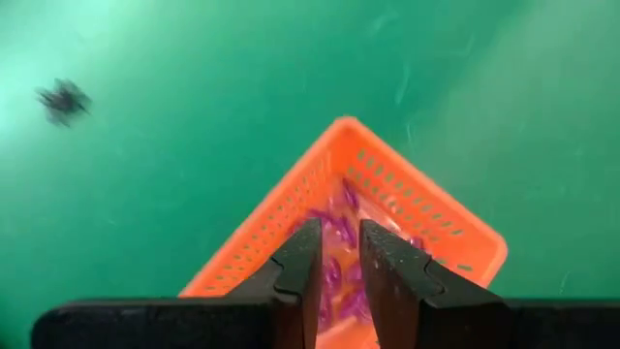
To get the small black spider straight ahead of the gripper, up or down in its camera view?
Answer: up
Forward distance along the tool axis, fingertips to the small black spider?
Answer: about 136 millimeters
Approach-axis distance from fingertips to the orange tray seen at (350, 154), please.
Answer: about 87 millimeters
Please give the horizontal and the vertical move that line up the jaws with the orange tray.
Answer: 12 millimeters to the right, then 3 millimeters up
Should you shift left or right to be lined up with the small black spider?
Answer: left
